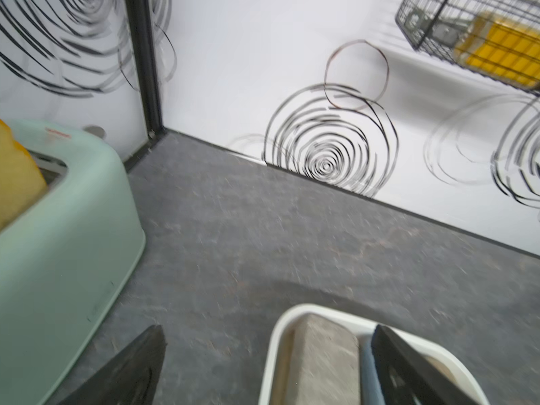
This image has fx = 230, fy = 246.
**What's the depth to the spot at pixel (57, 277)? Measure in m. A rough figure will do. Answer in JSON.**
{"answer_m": 0.19}

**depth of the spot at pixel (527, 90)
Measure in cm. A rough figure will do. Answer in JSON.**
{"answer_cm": 25}

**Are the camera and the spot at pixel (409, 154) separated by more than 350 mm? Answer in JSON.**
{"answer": true}

